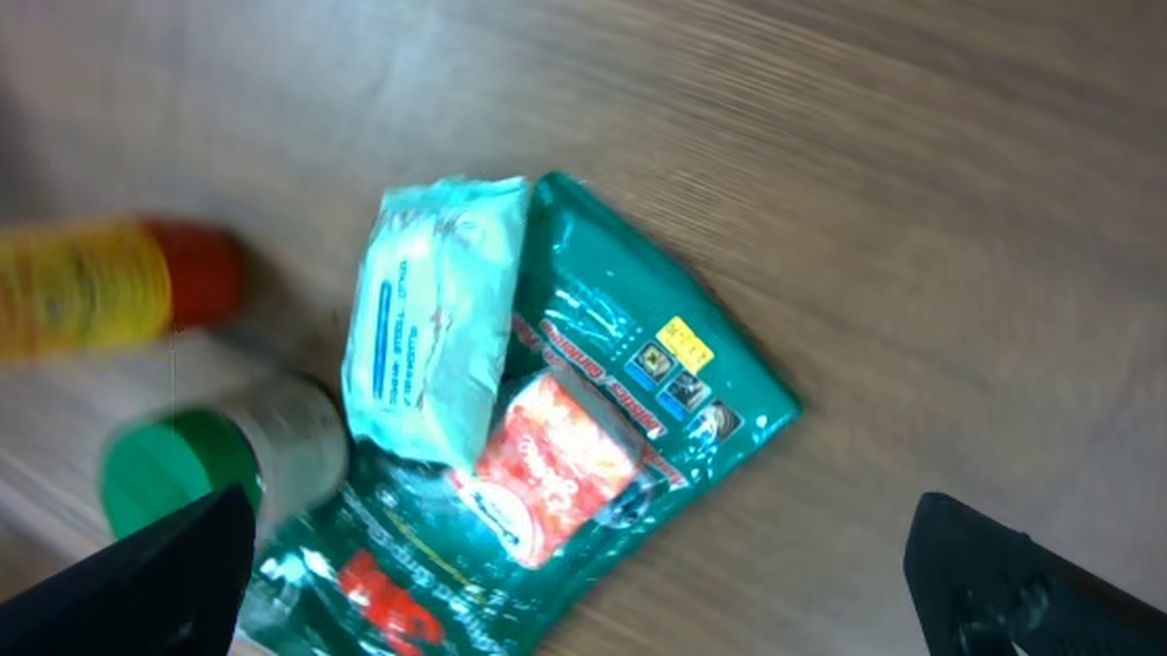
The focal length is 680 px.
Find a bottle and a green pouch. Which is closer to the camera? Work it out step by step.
Bottle: pixel (34, 290), depth ~ 24.4 cm
Green pouch: pixel (388, 575), depth ~ 32.6 cm
Depths: 24.4 < 32.6
Closer to the camera: bottle
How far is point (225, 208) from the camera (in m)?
0.343
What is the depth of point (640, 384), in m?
0.278
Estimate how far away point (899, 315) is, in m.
0.264
